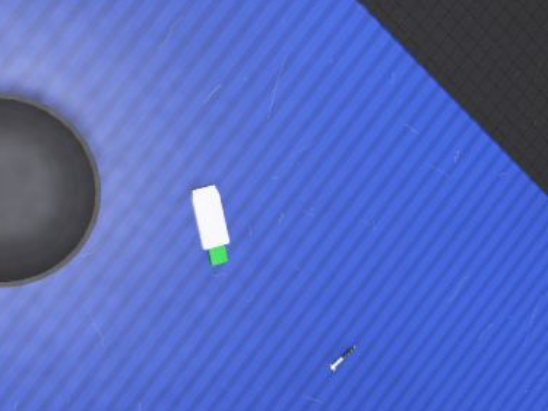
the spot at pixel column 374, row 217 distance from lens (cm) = 48.3
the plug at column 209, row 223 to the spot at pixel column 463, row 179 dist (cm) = 18.3
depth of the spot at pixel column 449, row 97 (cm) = 48.8
